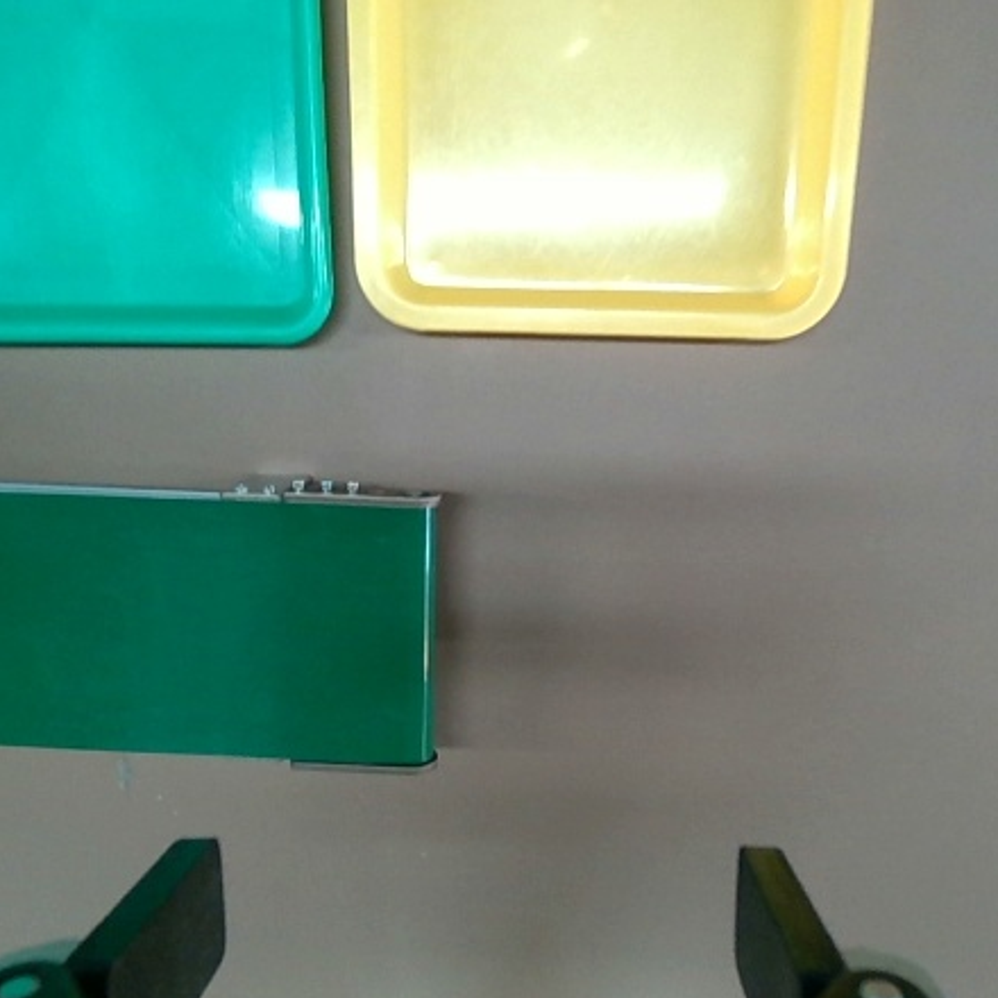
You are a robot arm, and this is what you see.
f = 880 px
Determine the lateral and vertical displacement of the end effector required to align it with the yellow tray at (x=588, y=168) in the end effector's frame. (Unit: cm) right: 3.8, up: 23.2
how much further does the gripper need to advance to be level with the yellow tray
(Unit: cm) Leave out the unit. 35.2
